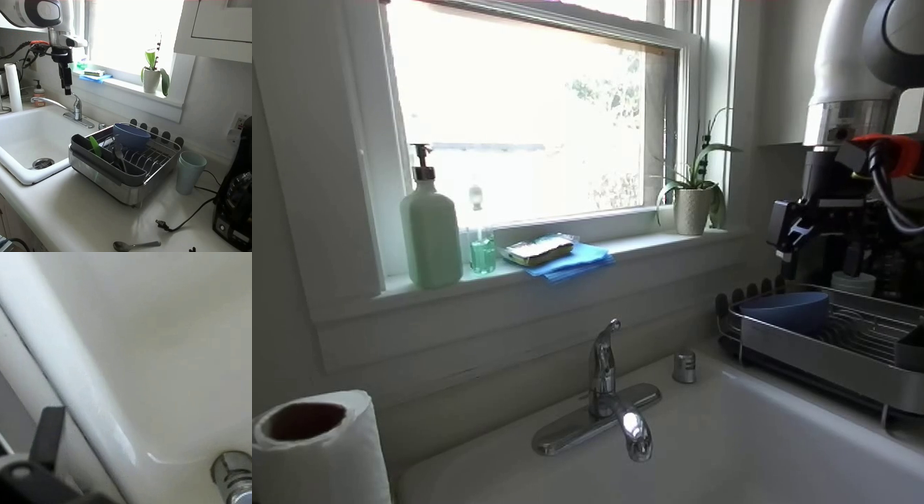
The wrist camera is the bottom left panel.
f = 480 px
### Give me the depth of the chrome cap near 241,485. (Unit: metres) Number only.
0.438

### How far does pixel 3,268 lie from the point of view of this shot in metres? Number only.
0.388

### Which one is less deep in the scene, pixel 48,486 or pixel 1,257?
pixel 48,486

### How far is it from pixel 48,486 over to the chrome cap near 241,485 in metres? Number only.
0.357

### Looking at this photo, what's the depth of pixel 220,432 in metres? Number only.
0.469

### If I'm looking through this camera, how far away is pixel 121,398 in metres? Number only.
0.449

### Checking: how far is pixel 166,472 from my camera right now in metres? Number only.
0.481

